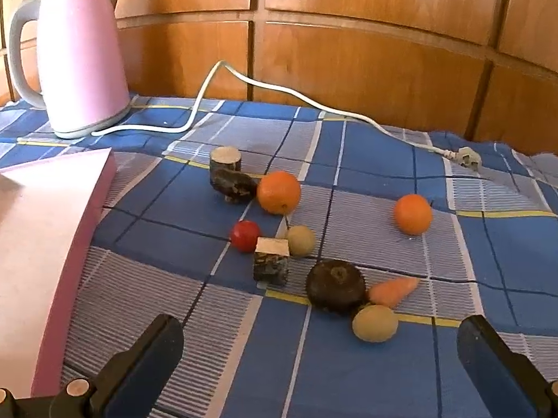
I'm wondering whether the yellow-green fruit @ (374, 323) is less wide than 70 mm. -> Yes.
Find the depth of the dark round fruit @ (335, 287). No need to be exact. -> Maybe 224 mm.
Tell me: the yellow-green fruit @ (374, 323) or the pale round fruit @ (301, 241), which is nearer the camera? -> The yellow-green fruit, it seems.
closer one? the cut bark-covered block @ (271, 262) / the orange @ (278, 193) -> the cut bark-covered block
